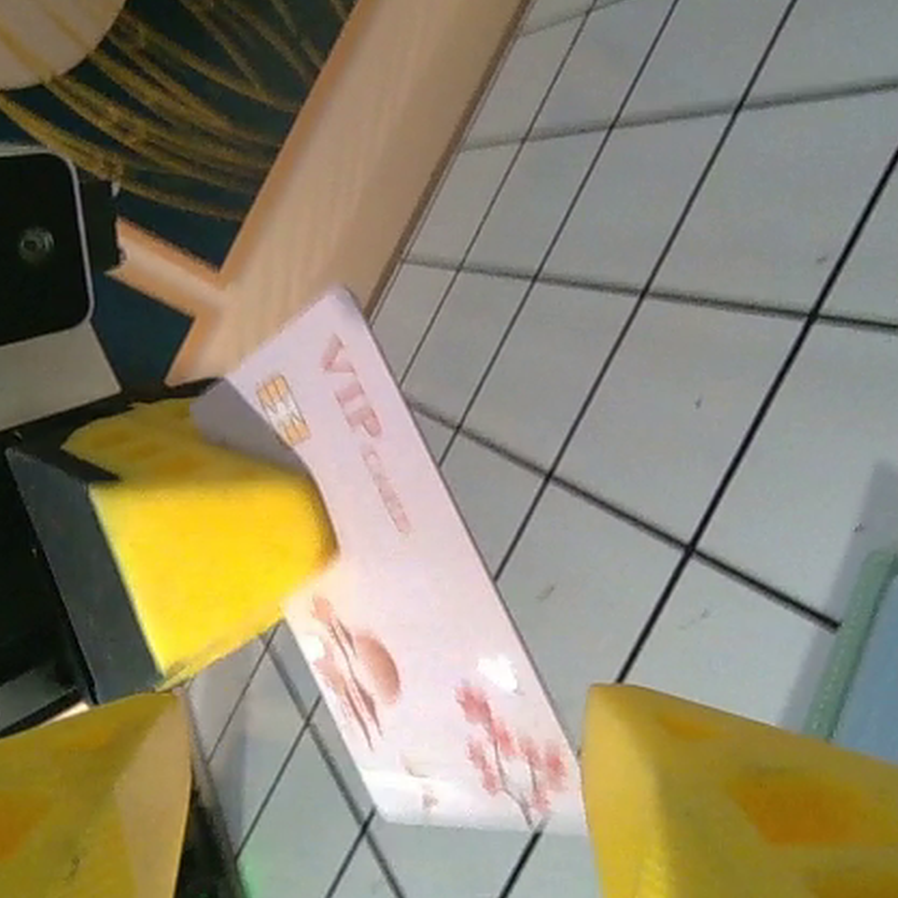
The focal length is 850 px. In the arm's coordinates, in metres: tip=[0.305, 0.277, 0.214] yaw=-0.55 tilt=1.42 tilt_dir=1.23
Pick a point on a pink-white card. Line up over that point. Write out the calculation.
Pink-white card: pixel (395, 584)
Going straight down, the gripper lands: right of the picture
Gap right in the picture ≈ -0.016 m
Gap up in the picture ≈ 0.038 m
Picture right, in the arm's axes = (cos(yaw), sin(yaw)) = (cos(-0.55), sin(-0.55)) = (0.853, -0.523)
Picture up, in the arm's axes = (-sin(yaw), cos(yaw)) = (0.523, 0.853)
Move = gap right × picture right + gap up × picture up = -0.016 × (0.853, -0.523) + 0.038 × (0.523, 0.853) = (0.006, 0.041) m
Target = tip + move = (0.305, 0.277) + (0.006, 0.041) = (0.311, 0.318) m
Distance to move = √(0.006² + 0.041²) = 0.041 m
Already lined up (within 0.02 m)? 0.041 ≥ 0.02, so no
